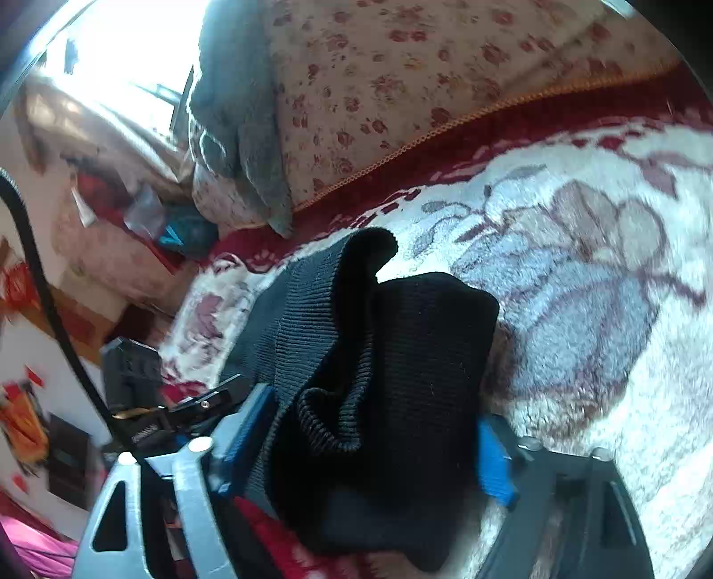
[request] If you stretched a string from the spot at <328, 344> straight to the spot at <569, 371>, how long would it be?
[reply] 0.09 metres
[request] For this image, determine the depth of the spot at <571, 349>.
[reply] 0.08 metres
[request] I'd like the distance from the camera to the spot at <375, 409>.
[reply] 0.09 metres
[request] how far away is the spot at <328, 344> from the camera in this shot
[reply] 0.10 metres
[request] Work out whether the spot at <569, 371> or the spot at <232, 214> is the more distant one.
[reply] the spot at <232, 214>
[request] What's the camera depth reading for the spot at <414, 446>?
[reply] 0.08 metres
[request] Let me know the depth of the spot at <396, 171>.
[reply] 0.34 metres
